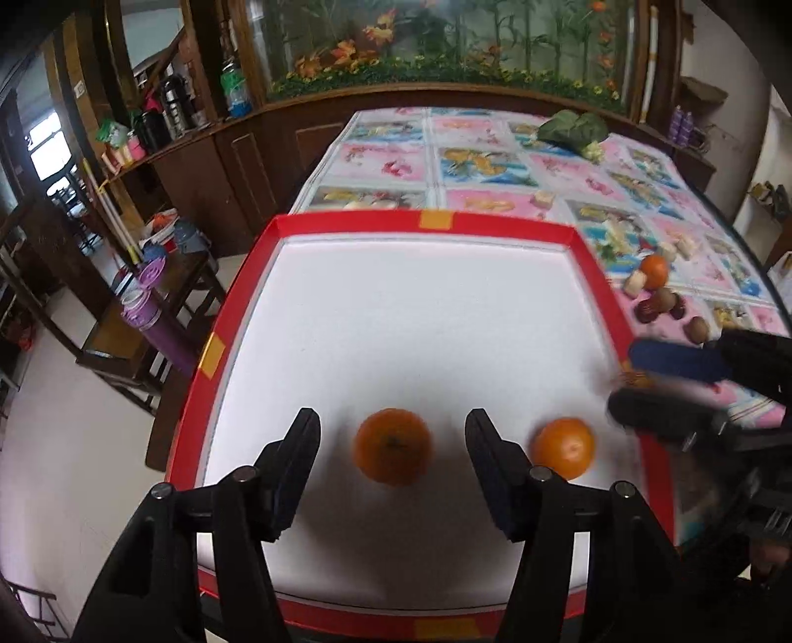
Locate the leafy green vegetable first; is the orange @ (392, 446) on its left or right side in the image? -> Left
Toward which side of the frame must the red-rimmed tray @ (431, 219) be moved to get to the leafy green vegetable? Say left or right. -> Right
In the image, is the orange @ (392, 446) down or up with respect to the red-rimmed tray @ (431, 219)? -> Down
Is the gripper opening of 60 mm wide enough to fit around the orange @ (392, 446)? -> Yes
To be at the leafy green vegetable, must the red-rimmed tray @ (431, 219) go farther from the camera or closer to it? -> Farther
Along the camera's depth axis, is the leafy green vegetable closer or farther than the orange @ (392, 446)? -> Farther
